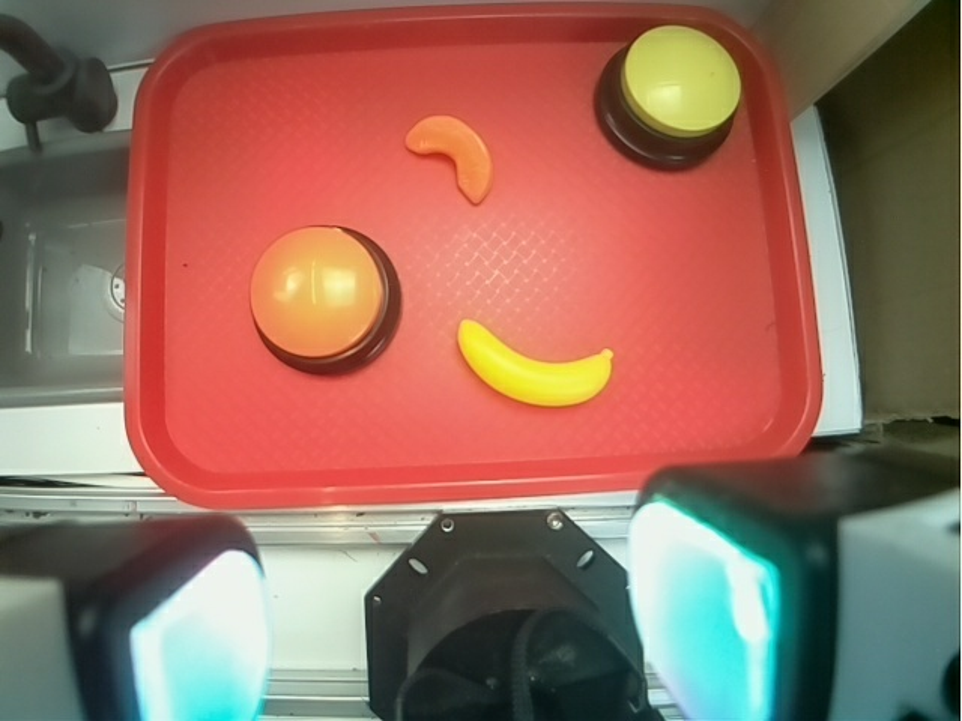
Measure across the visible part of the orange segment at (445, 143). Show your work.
Physical size: about 5.9 cm
Endpoints: (419, 121), (490, 181)
Apparent size = sqrt((490 - 419)^2 + (181 - 121)^2) = 93 px
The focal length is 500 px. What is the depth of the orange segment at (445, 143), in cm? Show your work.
Distance from the camera = focal length * physical size / apparent size = 500 * 5.9 / 93 = 31.7 cm
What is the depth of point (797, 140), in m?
0.32
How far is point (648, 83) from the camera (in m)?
0.28
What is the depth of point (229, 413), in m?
0.29
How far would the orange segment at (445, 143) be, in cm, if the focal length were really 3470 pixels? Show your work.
Distance from the camera = focal length * physical size / apparent size = 3470 * 5.9 / 93 = 220.1 cm
